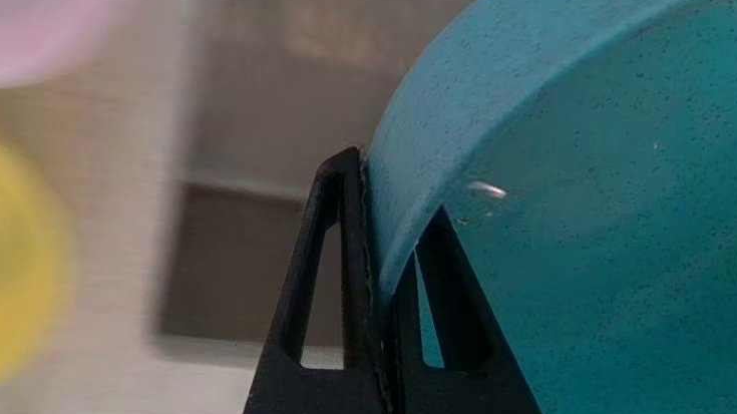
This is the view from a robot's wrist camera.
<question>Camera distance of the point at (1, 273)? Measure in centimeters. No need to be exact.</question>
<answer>26 centimeters</answer>
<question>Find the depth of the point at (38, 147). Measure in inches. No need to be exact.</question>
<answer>10 inches</answer>
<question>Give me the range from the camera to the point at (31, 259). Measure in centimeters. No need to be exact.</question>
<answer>26 centimeters</answer>
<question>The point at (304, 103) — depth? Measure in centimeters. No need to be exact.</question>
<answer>52 centimeters</answer>
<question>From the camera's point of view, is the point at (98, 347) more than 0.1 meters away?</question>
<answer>yes</answer>
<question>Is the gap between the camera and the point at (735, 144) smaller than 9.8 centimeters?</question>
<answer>no</answer>
